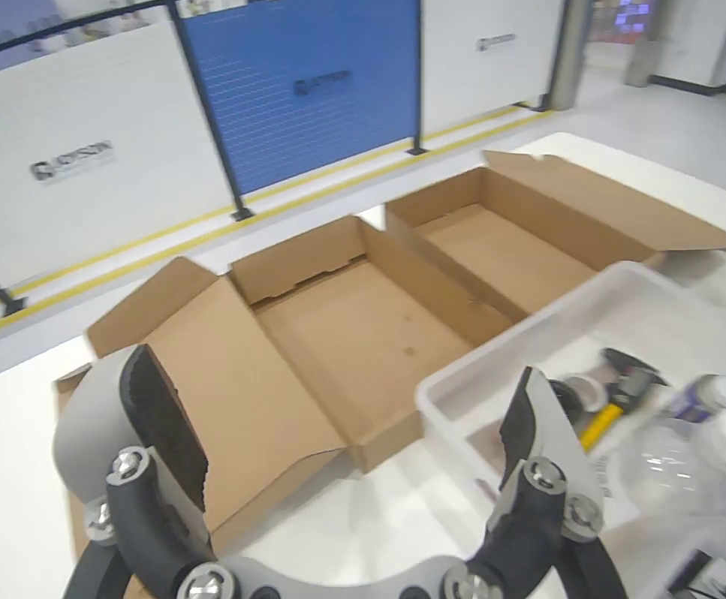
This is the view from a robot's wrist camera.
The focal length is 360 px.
(1) How far from the camera would you say the bin at pixel <468, 381> is in cm? Roughly is fine.
Solution: Approx. 34 centimeters.
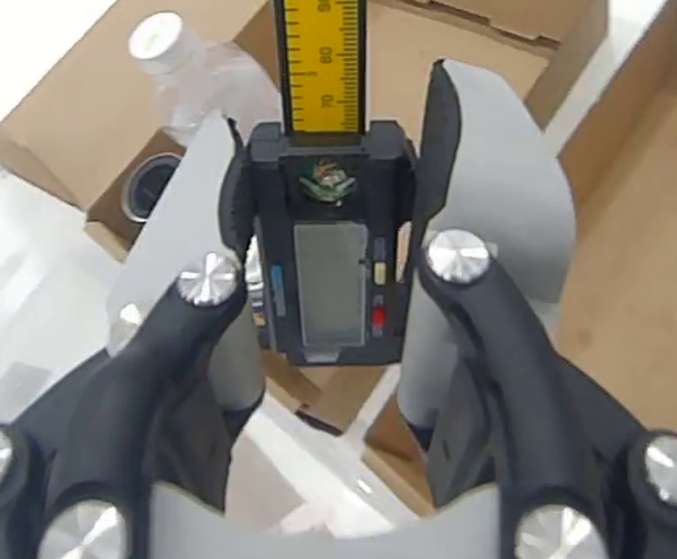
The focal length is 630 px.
(2) How far from the camera would you say the point at <406, 50> is in cm? Roughly is fine.
Solution: Approx. 46 centimeters.
